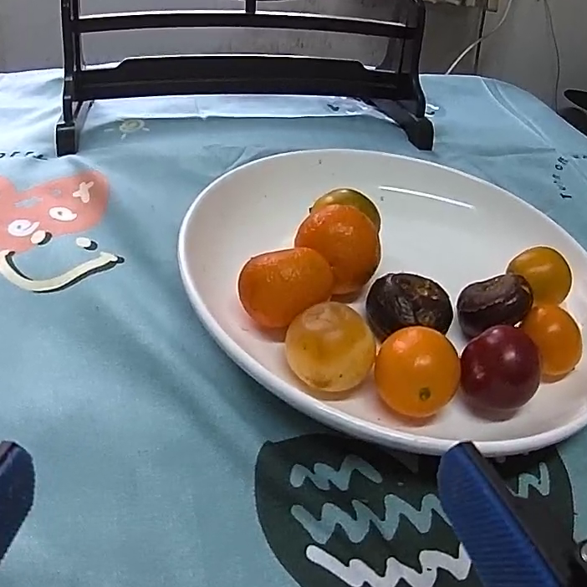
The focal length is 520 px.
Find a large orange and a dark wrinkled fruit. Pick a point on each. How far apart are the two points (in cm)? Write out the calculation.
Large orange: at (278, 284), depth ≈ 22.5 cm
Dark wrinkled fruit: at (501, 299), depth ≈ 22.7 cm
Difference across the image ≈ 11.1 cm
Depth difference = 22.7 − 22.5 = 0.2 cm
Straight-line distance = √(difference across the image² + depth difference²) = √(11.1² + 0.2²) = 11.1 cm
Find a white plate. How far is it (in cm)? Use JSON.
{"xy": [450, 227], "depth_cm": 33.6}
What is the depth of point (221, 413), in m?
0.213
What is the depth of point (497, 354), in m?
0.197
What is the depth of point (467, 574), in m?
0.162
